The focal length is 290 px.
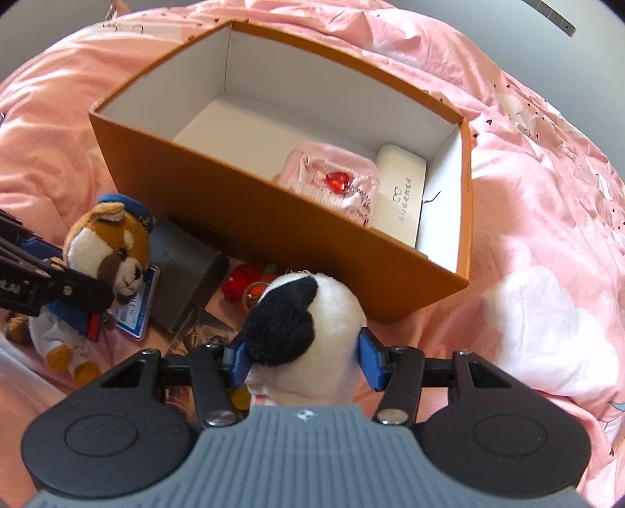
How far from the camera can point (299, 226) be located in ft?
0.592

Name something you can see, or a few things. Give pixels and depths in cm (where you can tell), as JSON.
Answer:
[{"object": "blue-edged ID card", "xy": [134, 308]}, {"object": "black-and-white plush", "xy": [308, 328], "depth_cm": 12.2}, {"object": "orange box", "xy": [296, 250], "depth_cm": 20.5}, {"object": "red heart gem", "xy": [337, 181], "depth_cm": 25.0}, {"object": "white glasses case", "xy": [402, 195]}, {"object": "dark grey case", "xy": [183, 269], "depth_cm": 21.1}]

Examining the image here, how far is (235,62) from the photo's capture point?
29.6cm

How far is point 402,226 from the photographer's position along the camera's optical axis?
0.916 feet

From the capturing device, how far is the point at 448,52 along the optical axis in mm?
451

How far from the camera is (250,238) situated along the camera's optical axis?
0.214 m

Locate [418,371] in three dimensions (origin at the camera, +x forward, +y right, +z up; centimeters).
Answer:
(7.8, 3.3, -3.2)

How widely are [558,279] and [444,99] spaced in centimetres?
36.0

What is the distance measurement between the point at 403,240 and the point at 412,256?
0.373ft

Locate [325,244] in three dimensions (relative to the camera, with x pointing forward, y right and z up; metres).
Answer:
(0.187, 0.012, 0.012)

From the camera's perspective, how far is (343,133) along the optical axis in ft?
1.137

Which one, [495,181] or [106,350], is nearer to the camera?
[106,350]

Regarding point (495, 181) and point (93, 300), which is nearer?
point (93, 300)

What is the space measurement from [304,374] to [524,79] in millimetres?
2088

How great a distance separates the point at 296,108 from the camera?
0.336m

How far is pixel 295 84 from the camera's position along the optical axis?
0.998 feet

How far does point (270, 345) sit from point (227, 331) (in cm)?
9.1

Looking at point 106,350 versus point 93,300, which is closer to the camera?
point 93,300
